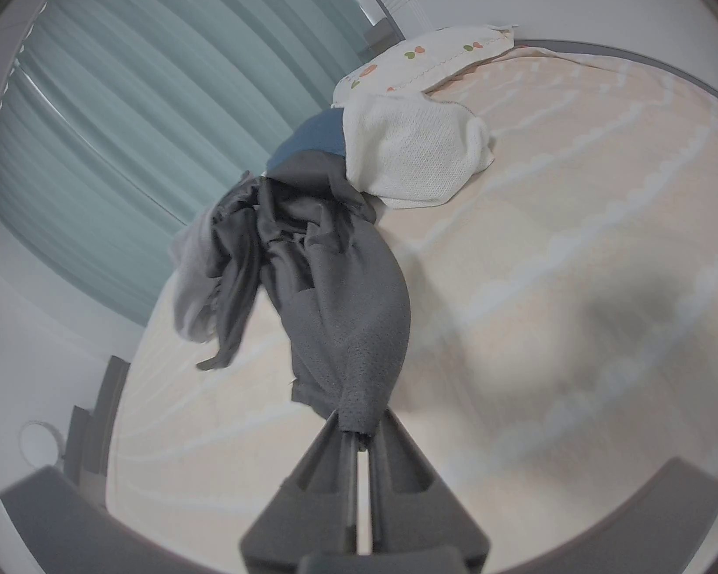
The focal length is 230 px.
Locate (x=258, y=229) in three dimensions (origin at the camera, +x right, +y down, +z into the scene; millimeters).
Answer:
(-128, -74, 269)

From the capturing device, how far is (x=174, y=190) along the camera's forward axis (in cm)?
114.8

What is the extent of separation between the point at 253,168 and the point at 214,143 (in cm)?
28.5

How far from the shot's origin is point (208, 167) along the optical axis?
112.2cm

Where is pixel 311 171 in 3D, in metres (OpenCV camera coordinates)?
(-0.046, -0.112, 0.202)

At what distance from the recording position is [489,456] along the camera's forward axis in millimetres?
82

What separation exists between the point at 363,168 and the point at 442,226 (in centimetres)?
8.8

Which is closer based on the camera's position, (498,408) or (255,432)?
(498,408)

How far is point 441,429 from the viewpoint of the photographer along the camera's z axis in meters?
0.102

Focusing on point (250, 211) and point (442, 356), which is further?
point (250, 211)

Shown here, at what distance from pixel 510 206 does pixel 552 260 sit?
0.055 meters

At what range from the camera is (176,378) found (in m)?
0.338

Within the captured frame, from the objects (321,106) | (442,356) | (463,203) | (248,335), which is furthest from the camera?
(321,106)

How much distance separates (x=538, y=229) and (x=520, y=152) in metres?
0.098

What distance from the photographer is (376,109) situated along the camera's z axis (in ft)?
0.502

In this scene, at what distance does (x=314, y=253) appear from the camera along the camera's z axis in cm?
17.6

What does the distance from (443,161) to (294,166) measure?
0.457 feet

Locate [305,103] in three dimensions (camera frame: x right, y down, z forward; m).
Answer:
(-0.290, -1.009, 1.019)

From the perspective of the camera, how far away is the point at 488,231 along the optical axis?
145 millimetres

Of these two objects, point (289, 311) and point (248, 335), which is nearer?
point (289, 311)

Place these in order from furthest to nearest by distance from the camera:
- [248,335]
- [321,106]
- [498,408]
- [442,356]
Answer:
[321,106] → [248,335] → [442,356] → [498,408]

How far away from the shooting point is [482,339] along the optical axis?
0.374 feet

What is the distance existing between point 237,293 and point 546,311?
0.301 meters
